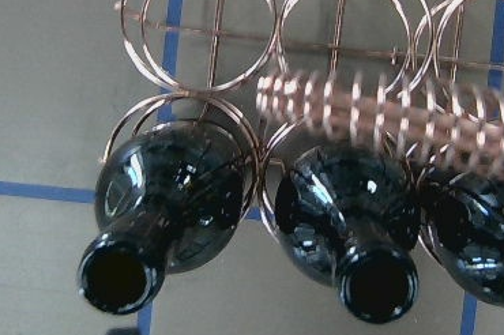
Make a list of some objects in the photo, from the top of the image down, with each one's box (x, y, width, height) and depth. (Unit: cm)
1. dark glass bottle: [79, 121, 165, 194], 26.0 cm
2. dark glass bottle: [275, 144, 145, 179], 25.7 cm

